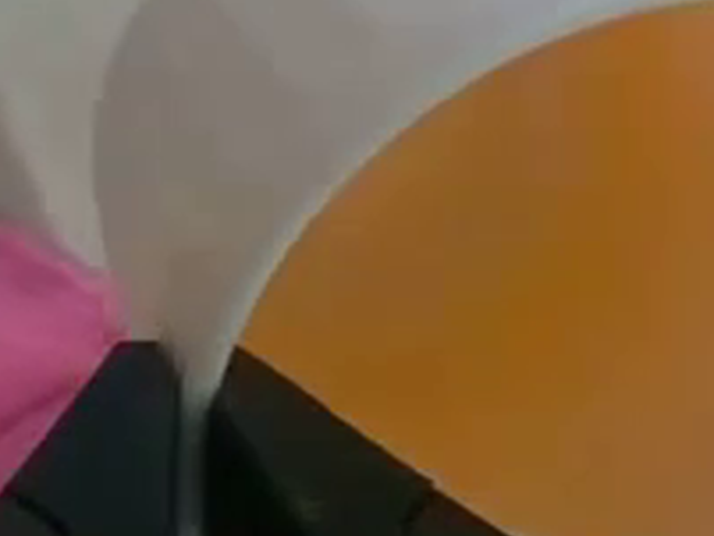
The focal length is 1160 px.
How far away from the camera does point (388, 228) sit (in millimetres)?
171

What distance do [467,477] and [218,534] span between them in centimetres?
6.8

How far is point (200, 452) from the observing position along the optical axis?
9.5 centimetres

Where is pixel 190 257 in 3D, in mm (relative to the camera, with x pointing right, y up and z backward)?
(-15, 1, -105)

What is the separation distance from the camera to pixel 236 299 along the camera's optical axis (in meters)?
0.091

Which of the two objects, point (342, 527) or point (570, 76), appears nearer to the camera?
point (342, 527)

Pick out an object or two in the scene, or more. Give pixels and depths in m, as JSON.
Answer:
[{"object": "orange mug", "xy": [637, 275], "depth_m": 0.161}]

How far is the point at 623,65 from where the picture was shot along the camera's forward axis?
0.509ft

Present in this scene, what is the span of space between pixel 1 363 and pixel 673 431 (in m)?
0.149

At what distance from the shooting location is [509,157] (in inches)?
6.65

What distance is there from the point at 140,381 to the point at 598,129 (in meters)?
0.088

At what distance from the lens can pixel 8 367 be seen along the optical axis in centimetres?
24.9

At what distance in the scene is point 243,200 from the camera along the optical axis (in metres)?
0.099

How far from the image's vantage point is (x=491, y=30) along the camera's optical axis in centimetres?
9.0

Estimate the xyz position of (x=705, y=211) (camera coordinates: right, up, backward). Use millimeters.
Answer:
(41, 7, -153)
